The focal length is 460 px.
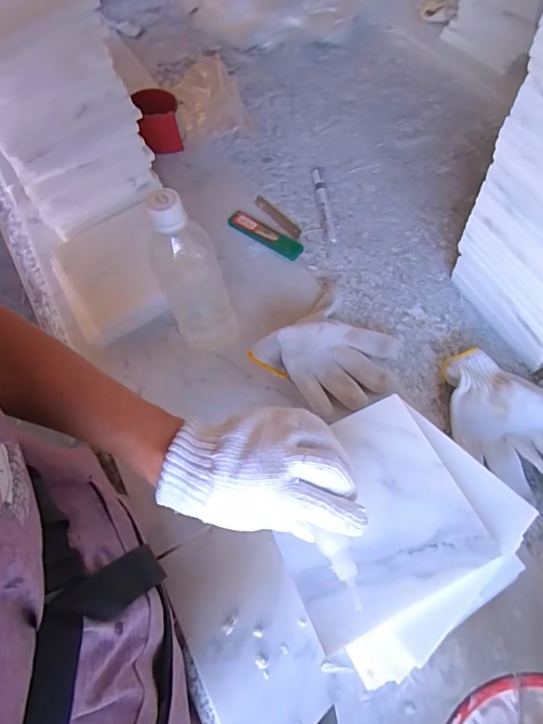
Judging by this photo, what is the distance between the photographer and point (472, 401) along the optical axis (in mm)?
467

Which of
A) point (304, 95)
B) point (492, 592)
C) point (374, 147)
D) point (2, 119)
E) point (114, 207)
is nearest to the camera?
point (492, 592)

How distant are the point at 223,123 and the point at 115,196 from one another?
208mm

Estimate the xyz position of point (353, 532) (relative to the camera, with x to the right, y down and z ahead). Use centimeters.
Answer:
(5.8, 11.8, 31.8)

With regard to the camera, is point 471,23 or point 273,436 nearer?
point 273,436

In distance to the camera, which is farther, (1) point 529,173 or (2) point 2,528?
(1) point 529,173

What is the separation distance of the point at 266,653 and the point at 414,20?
1.01m

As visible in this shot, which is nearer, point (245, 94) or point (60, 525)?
point (60, 525)

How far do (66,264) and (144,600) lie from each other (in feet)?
1.34

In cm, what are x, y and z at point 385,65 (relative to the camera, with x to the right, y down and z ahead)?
(20.7, -53.6, 80.8)

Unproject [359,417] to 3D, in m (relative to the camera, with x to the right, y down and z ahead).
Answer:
(0.080, 0.049, 0.408)

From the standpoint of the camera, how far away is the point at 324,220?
0.63 metres

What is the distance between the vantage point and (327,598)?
345mm

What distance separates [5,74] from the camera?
44.0cm

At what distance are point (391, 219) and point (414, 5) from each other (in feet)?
1.70

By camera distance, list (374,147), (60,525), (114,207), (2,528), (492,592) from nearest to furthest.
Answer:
(2,528) → (60,525) → (492,592) → (114,207) → (374,147)

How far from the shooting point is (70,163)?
557mm

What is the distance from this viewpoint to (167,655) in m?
0.34

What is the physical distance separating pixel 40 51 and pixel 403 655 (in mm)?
609

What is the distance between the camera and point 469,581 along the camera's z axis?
1.134 feet

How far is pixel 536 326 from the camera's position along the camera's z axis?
469 mm

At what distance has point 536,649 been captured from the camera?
1.241 ft

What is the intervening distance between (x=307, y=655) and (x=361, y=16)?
1.00m
